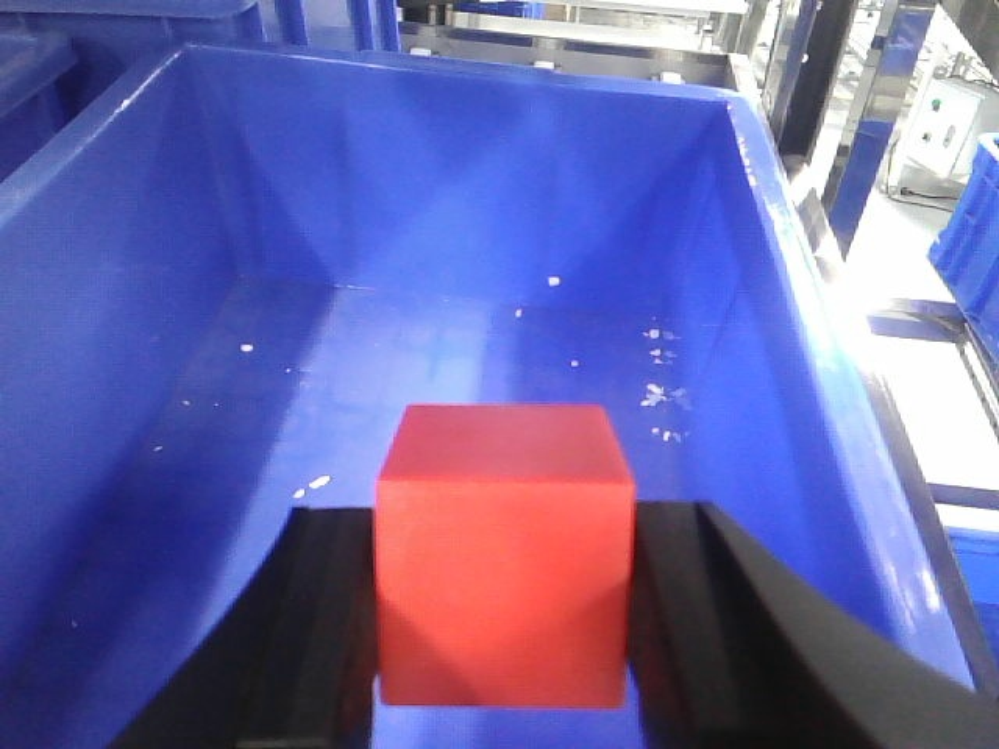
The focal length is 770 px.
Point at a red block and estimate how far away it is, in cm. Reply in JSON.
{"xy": [504, 507], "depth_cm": 10.2}
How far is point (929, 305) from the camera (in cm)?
95.6
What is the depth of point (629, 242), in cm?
52.4
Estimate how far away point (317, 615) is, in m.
0.087
